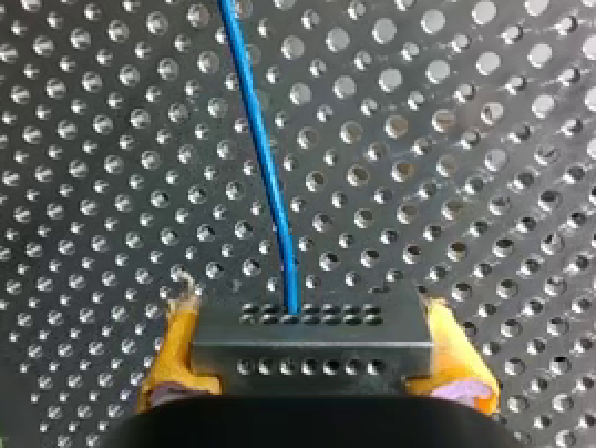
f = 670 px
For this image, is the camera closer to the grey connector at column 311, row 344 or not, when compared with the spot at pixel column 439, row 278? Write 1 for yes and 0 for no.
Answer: 1
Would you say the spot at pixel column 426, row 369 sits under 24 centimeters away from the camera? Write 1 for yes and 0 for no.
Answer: 1
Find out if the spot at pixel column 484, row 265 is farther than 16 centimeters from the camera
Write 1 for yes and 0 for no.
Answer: 1
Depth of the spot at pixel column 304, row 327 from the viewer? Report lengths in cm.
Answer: It's 11.6 centimeters away.
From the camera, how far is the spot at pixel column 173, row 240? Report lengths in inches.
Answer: About 13.3 inches.
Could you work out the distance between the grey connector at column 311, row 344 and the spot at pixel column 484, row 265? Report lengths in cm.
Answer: About 20.9 centimeters.
